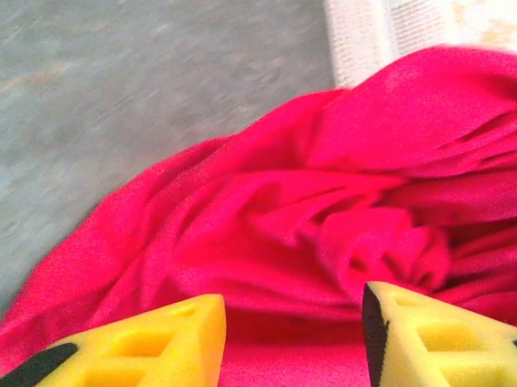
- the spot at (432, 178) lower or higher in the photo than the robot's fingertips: higher
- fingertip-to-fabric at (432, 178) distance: 13.0 cm
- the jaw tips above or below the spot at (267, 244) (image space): below
